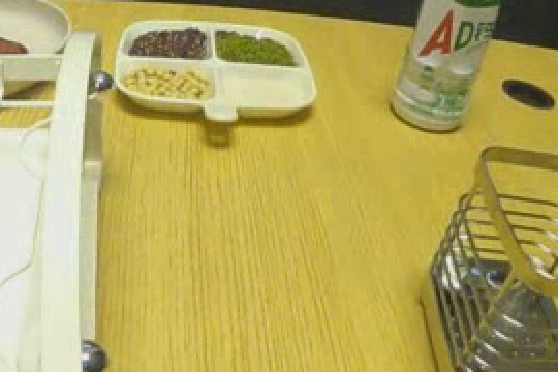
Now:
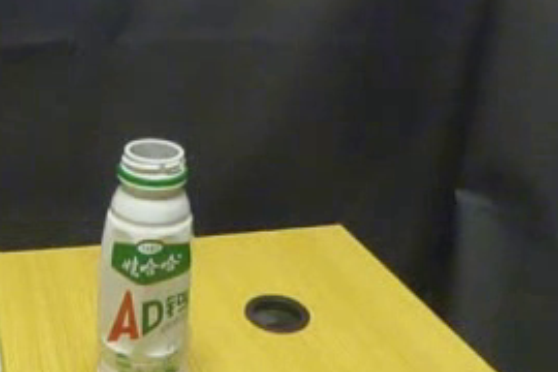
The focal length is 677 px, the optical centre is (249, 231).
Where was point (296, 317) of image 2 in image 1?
[543, 99]
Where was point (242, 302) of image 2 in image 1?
[499, 80]
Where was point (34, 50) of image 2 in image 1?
out of view
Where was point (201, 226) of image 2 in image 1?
hidden
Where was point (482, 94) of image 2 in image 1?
out of view
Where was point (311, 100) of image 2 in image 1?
out of view
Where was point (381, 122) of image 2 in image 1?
out of view
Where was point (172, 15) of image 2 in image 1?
out of view
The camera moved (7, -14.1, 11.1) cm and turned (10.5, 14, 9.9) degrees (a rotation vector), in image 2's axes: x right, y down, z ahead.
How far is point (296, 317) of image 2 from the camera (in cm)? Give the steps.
Match in image 1: (543, 99)
Lens distortion: too large to triangulate
Depth by eye ≈ 55.2 cm
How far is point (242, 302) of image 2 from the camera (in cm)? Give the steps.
Match in image 1: (499, 80)
Lens distortion: too large to triangulate
Depth by eye ≈ 56.4 cm
